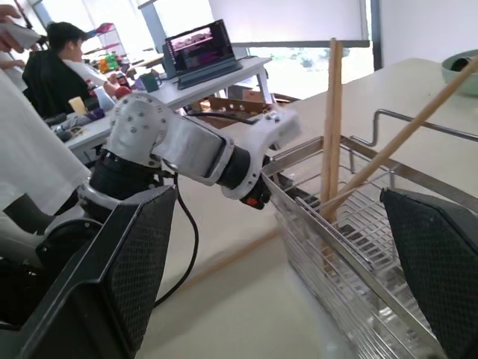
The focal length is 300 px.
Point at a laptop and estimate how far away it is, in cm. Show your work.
Location: (202, 54)
Edge pixels: (173, 64), (230, 44)
Size in pixels = √((230 - 173)² + (64 - 44)²) = 60 px
True size ≈ 27.1 cm
Depth = focal length × true size / size in pixels = 300 × 27.1 / 60 = 135.5 cm
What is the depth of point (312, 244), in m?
0.247
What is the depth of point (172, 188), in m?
0.102
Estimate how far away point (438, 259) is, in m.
0.071
